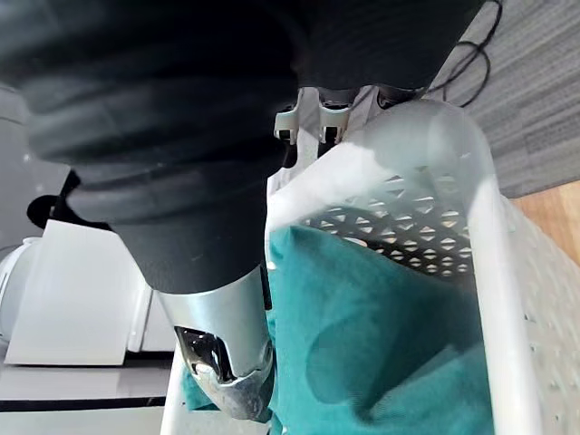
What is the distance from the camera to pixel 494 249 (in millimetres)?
73

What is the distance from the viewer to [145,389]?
0.31 metres

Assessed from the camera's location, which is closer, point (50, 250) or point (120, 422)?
point (120, 422)

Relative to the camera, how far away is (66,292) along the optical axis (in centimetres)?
40.9

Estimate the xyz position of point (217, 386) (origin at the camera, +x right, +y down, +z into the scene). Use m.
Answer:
(-0.016, 0.039, 0.066)

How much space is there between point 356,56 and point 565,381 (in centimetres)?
10.9

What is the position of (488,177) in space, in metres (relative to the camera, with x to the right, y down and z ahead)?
(0.055, -0.013, 0.073)

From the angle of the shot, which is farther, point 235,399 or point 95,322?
point 95,322

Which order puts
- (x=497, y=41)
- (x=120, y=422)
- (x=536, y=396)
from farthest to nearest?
(x=497, y=41) > (x=120, y=422) > (x=536, y=396)

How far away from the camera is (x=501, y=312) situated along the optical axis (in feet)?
0.22

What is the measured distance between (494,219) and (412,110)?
0.123 feet

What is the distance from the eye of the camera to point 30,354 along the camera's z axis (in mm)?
356

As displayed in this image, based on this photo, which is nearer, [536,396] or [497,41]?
[536,396]

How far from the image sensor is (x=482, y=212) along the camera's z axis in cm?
7.4

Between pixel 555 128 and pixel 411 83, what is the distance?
650mm

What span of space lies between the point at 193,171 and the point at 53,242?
517 mm

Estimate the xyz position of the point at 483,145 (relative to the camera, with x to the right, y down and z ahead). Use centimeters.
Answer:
(5.5, -2.2, 7.4)

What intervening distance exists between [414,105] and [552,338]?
80 millimetres

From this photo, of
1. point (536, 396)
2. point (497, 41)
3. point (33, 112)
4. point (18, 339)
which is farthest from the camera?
point (497, 41)

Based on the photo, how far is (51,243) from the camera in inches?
16.66

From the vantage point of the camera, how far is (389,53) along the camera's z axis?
0.07m

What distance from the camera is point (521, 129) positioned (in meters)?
0.56

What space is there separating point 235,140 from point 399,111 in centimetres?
5.7
